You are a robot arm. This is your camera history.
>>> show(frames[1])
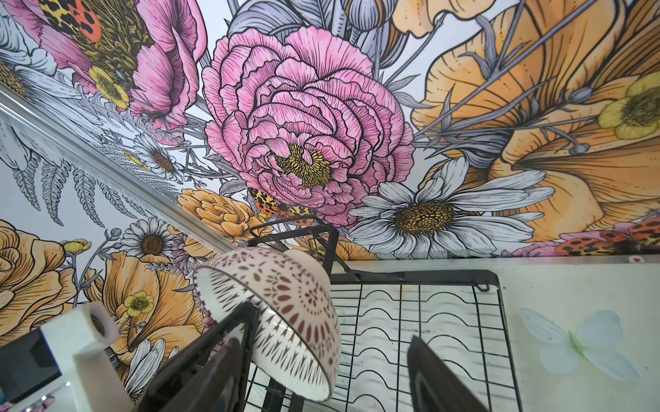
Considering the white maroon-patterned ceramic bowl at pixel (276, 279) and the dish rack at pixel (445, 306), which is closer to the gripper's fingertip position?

the white maroon-patterned ceramic bowl

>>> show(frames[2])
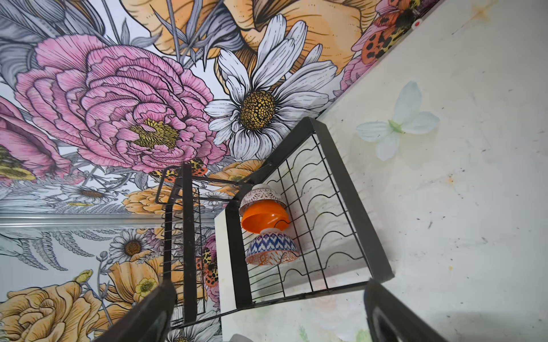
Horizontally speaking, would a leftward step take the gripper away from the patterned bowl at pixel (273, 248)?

yes

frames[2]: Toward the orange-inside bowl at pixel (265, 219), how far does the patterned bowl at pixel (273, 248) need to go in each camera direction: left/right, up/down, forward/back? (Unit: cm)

1.6 cm left, 3.6 cm up, 9.4 cm forward

